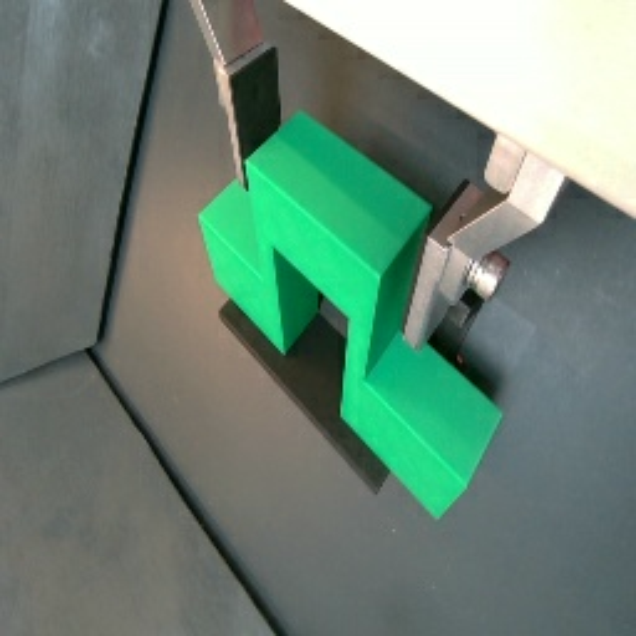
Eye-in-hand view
[request] What's the depth to the point at (244,130)? (in cm)
[reply] 14.7 cm
[request] Work out how far the point at (115,580) is from the camera's viewpoint. (in cm)
[reply] 30.2 cm
[request] Give the depth of the point at (269,36) relative to the camera. (in cm)
[reply] 23.9 cm
[request] Is the point at (609,416) further back in the scene than the point at (219,262)?
[reply] No
[request] Report the depth difference of the point at (33,165) with respect to the point at (552,458). (in cm)
[reply] 12.1 cm
[request] how far is it the point at (115,580) to the point at (244,130)
(in cm)
[reply] 28.9 cm
[request] Estimate, in the real 3D scene, the distance from the point at (552,458) to the point at (33,165). (in cm)
[reply] 38.1 cm
